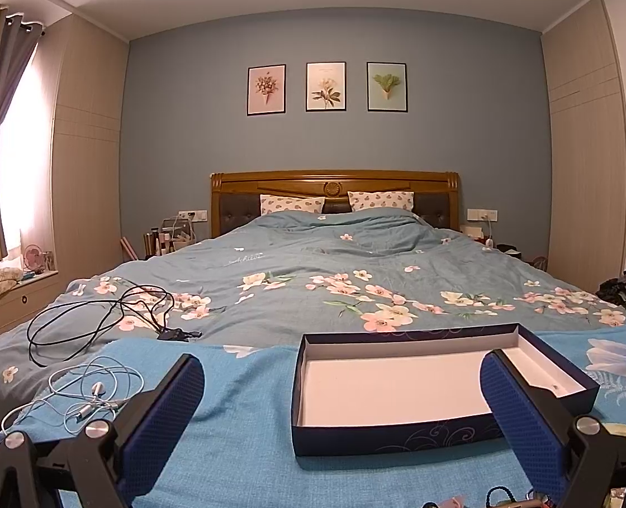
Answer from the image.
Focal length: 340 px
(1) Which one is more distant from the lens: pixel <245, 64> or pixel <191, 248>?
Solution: pixel <245, 64>
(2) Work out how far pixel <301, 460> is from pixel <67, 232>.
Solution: 2.54 metres
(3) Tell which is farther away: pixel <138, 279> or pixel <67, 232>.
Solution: pixel <67, 232>
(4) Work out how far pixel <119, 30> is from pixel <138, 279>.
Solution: 2.49 metres
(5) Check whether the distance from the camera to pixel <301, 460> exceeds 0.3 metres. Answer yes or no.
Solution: no
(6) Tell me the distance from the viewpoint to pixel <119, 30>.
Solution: 2.14 metres
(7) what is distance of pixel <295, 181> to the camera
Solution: 2.39 metres
